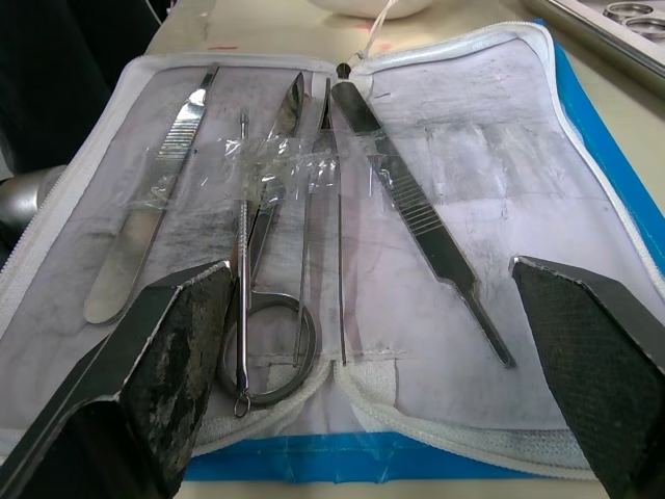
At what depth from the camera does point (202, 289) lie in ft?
0.273

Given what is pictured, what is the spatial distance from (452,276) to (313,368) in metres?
0.039

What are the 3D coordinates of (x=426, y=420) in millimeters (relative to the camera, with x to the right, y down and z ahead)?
(18, 34, 77)

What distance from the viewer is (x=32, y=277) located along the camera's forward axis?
107mm

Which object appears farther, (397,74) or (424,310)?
(397,74)

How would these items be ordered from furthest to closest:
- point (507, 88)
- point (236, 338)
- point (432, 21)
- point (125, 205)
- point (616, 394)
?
point (432, 21), point (507, 88), point (125, 205), point (236, 338), point (616, 394)

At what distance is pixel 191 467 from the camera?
0.076 m

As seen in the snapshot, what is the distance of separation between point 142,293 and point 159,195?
59 mm

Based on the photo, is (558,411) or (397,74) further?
(397,74)

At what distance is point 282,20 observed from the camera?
24.0cm

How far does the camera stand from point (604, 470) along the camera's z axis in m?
0.066

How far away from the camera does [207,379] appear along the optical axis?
0.081 m

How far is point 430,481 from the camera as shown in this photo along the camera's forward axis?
0.073 metres

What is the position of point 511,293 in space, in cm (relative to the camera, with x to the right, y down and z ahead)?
(4.1, 1.1, 9.3)

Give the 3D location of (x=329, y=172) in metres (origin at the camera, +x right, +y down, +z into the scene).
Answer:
(-0.001, -0.022, 0.125)

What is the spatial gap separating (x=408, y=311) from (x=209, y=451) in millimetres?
50

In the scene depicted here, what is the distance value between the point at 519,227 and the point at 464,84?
7.3 centimetres

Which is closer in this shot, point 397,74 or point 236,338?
point 236,338

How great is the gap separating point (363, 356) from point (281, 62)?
0.140 meters

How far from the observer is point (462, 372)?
0.083 metres

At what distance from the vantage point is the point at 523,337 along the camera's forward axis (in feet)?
0.283

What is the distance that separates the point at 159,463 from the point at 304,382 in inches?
1.23

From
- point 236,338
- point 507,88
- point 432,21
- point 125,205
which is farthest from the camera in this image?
point 432,21
